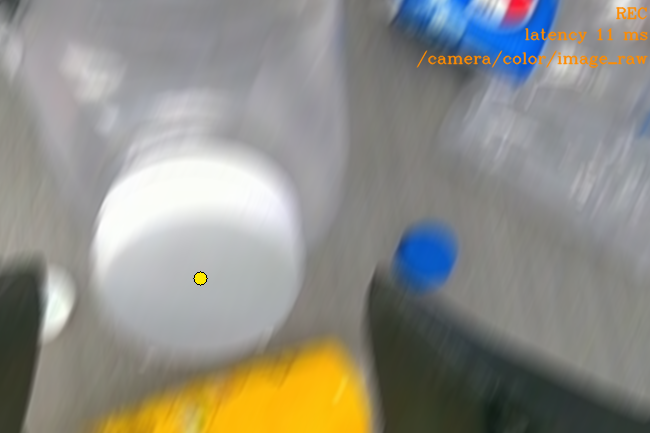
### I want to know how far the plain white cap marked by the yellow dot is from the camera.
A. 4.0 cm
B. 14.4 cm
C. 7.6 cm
B. 14.4 cm

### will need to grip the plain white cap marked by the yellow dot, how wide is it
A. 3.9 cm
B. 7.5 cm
A. 3.9 cm

